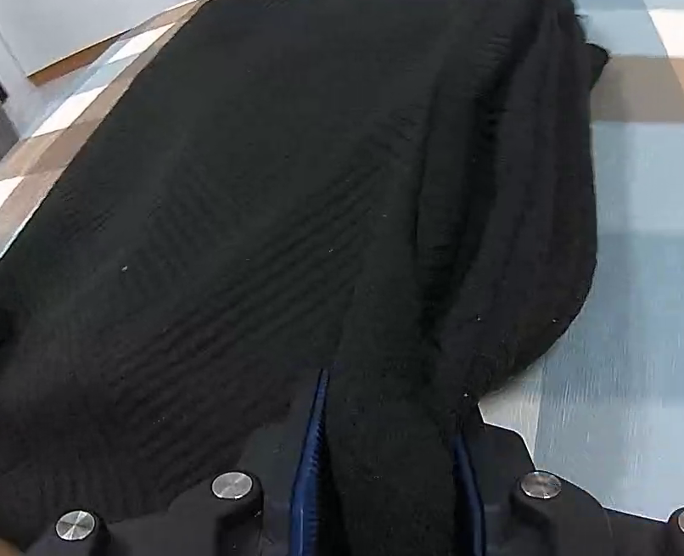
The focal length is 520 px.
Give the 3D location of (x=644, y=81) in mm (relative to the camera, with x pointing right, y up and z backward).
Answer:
(151, 99, -218)

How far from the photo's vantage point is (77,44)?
9.249ft

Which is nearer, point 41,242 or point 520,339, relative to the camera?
point 520,339

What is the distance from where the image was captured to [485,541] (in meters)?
0.073

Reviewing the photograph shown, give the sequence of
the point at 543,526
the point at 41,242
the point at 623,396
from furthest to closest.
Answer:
the point at 41,242
the point at 623,396
the point at 543,526

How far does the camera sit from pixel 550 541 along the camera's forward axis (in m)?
0.066

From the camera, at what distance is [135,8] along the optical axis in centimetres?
249.9

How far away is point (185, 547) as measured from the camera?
0.069m

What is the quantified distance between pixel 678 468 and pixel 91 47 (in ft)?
11.515

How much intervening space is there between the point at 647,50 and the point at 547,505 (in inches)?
10.61

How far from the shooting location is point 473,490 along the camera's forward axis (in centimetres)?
8.7

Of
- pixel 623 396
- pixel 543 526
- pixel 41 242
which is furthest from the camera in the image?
pixel 41 242

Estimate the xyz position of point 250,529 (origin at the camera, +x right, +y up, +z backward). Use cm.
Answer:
(-1.6, -4.1, -7.9)

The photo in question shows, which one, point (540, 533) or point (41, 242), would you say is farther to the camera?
point (41, 242)

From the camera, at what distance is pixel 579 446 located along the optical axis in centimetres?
12.4

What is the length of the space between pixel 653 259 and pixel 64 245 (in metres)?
0.261

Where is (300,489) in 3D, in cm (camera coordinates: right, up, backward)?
(-0.8, -3.8, -8.8)

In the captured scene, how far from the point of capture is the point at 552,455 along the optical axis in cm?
12.5

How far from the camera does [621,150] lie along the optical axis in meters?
0.192

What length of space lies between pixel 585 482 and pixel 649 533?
51 mm

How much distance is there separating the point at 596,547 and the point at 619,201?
148mm

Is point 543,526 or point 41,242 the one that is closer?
point 543,526

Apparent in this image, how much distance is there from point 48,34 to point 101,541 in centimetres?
375.6
